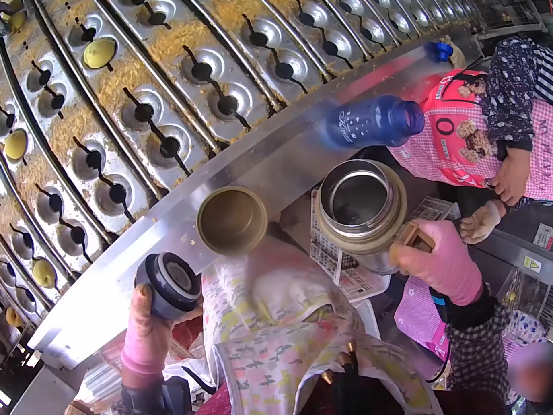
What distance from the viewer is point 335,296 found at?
0.39m

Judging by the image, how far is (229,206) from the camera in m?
0.46

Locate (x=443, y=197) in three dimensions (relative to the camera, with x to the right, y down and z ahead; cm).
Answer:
(129.4, -10.6, 159.5)

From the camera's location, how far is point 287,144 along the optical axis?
467 mm

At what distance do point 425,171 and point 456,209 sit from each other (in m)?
0.88

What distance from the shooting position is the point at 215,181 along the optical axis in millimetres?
441

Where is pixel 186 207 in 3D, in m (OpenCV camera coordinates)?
(-0.174, -0.002, 0.458)

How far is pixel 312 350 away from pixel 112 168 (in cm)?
45.6

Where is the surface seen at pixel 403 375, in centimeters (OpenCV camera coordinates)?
(14.0, 17.2, 19.1)

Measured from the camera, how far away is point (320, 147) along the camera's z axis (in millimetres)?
498

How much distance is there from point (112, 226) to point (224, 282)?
25.8 centimetres

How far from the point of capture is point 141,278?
9.90 inches

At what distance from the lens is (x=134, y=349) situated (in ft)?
0.76

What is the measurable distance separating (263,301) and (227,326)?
0.07 meters

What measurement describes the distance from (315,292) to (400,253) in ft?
0.59

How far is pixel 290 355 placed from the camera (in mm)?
219

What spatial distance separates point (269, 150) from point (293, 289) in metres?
0.25

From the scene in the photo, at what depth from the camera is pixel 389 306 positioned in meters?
1.54
